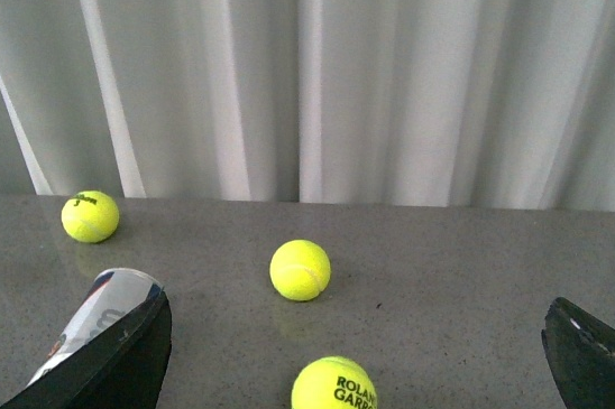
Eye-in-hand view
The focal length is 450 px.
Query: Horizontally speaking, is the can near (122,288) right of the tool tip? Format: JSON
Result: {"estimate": false}
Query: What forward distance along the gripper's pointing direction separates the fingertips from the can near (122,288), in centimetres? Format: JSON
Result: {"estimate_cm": 22.9}
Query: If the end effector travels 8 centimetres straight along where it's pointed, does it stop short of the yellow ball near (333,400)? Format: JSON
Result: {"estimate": true}
